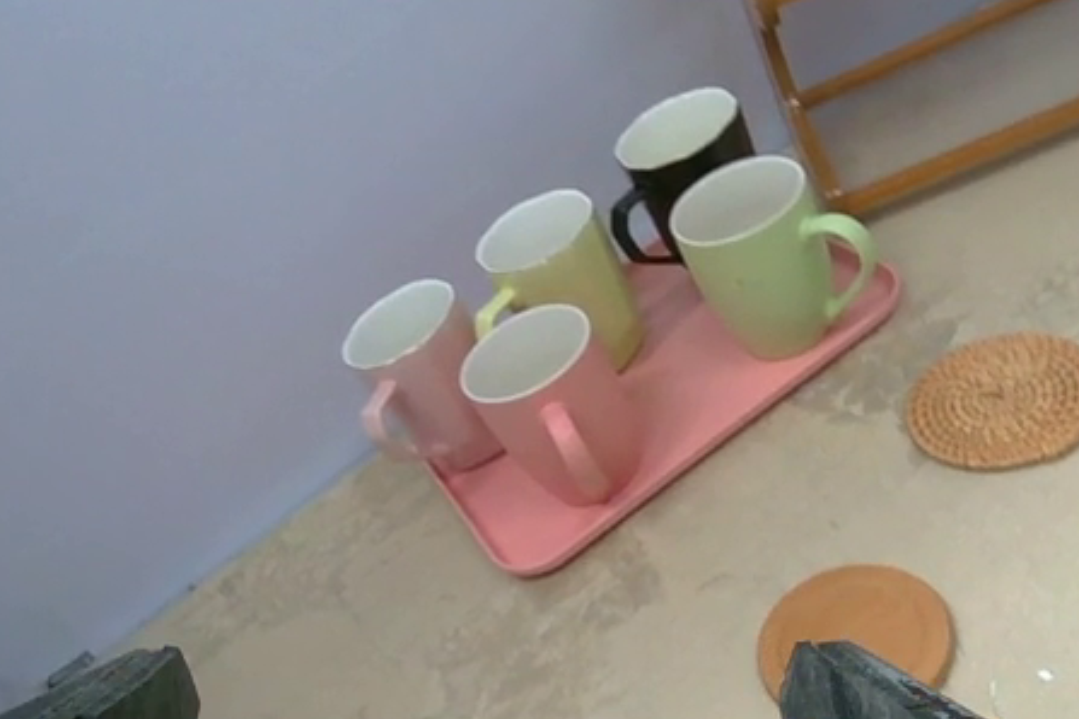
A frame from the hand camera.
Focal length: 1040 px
<question>Based on the image, is the cup less than 200 millimeters across?</question>
<answer>yep</answer>
<question>Imagine someone sliding the woven disc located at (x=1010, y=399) over to the cup. Right or left, in the image?</question>
<answer>left</answer>
<question>On screen, is the orange-brown wooden coaster located at (x=867, y=606) positioned down or up compared with the cup?</question>
<answer>down</answer>
<question>The woven disc located at (x=1010, y=399) needs to end up where the orange-brown wooden coaster located at (x=867, y=606) is; how far left/right, up/down and forward/back should it go by the camera's axes? Use mm. Count right and down and forward as positive.</question>
<answer>-89, +104, -44</answer>
